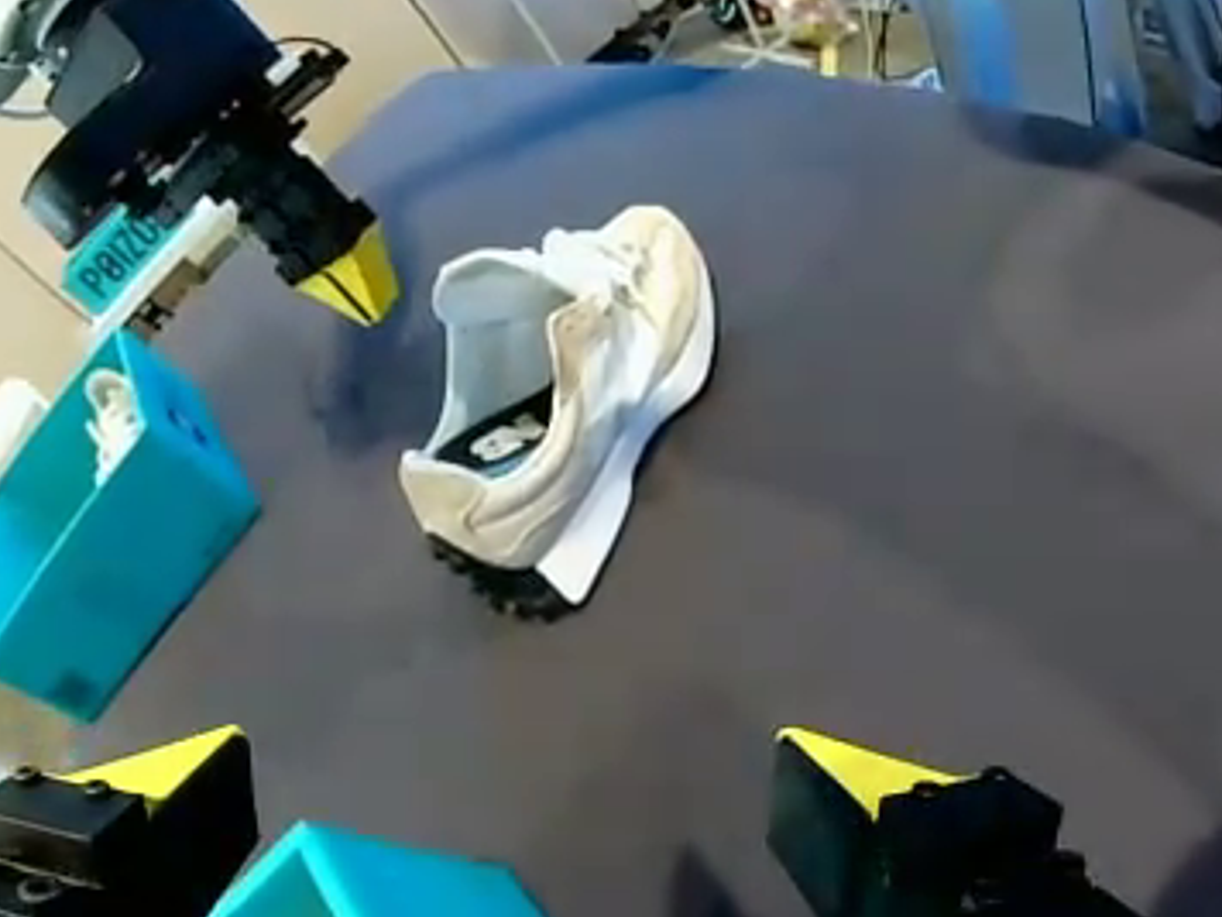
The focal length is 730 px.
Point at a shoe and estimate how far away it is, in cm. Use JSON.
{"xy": [578, 338], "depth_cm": 37.6}
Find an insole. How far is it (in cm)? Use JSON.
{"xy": [489, 448], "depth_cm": 39.8}
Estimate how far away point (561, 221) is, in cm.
64.0
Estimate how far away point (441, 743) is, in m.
0.404
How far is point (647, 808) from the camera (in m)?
0.322
